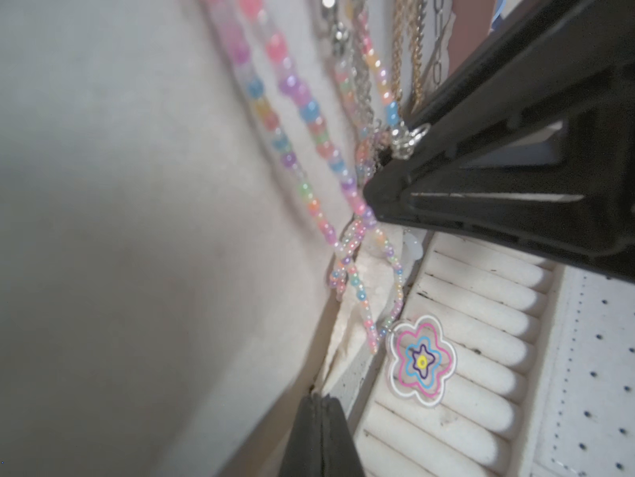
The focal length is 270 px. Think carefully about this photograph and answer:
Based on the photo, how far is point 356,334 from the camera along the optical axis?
10.8 centimetres

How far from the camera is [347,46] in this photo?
0.07 m

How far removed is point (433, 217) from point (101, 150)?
0.09 m

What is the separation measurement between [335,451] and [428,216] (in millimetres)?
70

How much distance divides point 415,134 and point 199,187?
6.1cm

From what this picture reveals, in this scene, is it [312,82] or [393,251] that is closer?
[312,82]

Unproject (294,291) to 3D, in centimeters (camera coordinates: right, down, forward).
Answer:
(-0.7, 1.6, 8.4)

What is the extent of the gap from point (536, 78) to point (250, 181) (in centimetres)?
5.7

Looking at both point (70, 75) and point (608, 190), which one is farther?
point (608, 190)

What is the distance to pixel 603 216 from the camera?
65 millimetres

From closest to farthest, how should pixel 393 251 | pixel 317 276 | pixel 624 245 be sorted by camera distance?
pixel 624 245 → pixel 317 276 → pixel 393 251

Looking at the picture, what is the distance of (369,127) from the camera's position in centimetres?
9.3

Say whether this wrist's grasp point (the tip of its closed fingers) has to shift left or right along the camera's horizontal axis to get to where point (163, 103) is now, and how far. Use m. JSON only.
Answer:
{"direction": "left", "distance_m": 0.020}

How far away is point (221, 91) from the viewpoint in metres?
0.04

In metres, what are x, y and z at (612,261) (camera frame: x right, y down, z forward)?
(0.071, 0.005, 0.065)

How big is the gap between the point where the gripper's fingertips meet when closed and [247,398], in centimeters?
2.5

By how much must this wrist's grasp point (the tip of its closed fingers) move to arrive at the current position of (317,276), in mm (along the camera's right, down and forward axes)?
(2, -42, 1)

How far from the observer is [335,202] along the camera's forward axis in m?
0.09

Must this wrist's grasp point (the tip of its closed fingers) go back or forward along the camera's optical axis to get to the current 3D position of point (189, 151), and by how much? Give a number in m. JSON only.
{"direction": "back", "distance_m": 0.050}

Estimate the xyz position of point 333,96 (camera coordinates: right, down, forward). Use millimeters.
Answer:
(5, -37, 76)

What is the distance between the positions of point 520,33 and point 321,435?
0.350 ft

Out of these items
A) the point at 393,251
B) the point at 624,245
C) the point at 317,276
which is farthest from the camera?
the point at 393,251

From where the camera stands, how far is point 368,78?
84mm

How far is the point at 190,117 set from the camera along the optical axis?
0.137 feet

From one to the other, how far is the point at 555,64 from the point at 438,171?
0.03 meters

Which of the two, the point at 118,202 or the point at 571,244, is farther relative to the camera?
the point at 571,244

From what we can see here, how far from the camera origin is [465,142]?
65mm
